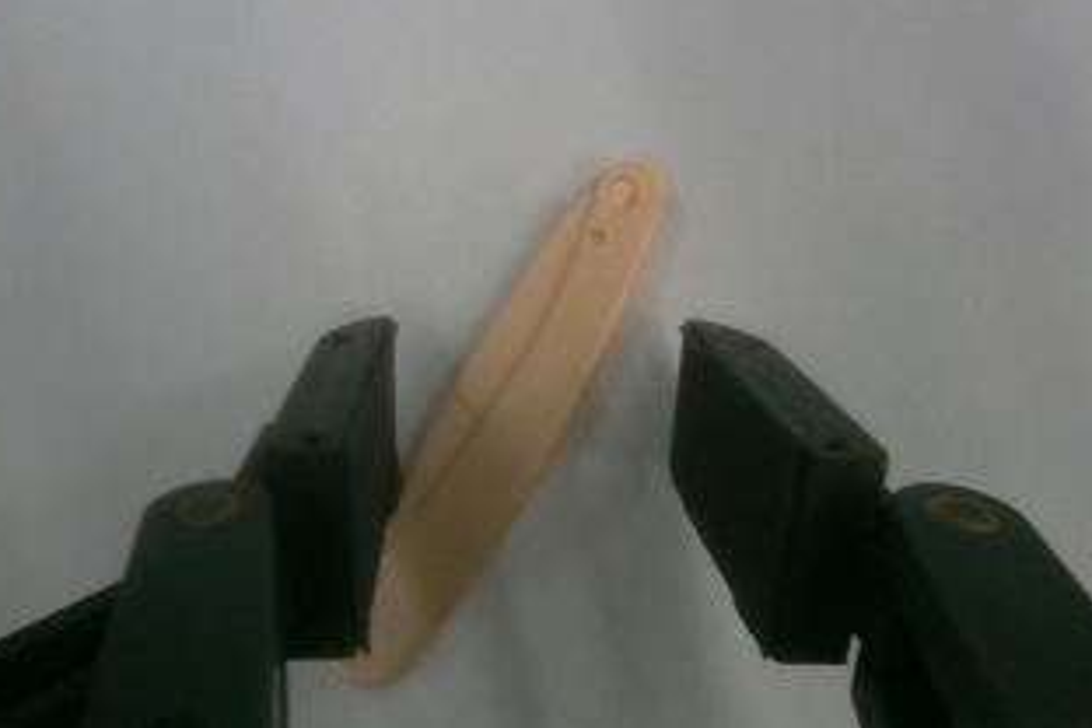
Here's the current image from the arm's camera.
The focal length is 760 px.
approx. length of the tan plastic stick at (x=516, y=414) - 3.4 inches
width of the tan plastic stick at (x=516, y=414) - 0.7 inches
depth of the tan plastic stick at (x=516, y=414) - 4.2 inches
